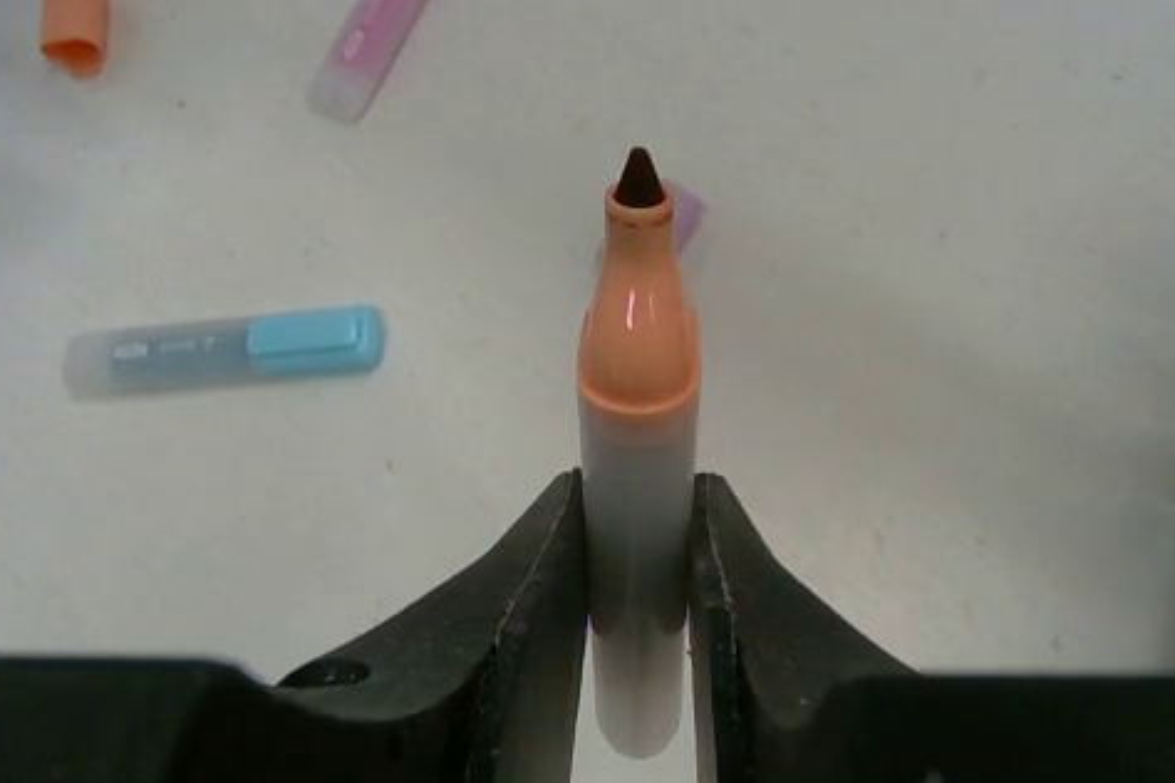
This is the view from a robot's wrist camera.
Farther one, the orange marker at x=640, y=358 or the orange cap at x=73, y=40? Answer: The orange cap
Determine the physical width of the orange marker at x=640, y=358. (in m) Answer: 0.013 m
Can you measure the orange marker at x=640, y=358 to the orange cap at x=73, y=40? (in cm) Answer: 41.1 cm
